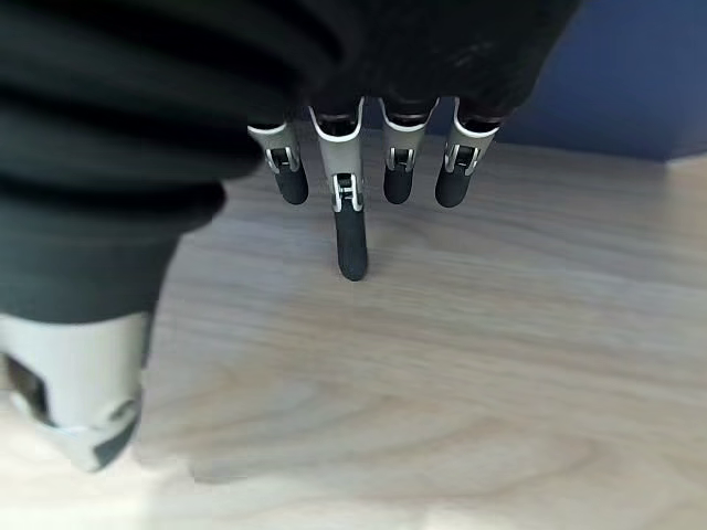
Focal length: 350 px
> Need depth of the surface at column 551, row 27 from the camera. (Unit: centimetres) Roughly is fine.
6cm
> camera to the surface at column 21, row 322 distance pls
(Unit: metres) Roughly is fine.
0.06m
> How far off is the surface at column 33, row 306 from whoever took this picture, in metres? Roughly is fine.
0.06m
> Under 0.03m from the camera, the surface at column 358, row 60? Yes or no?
no
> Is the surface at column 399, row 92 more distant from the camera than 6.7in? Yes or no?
no
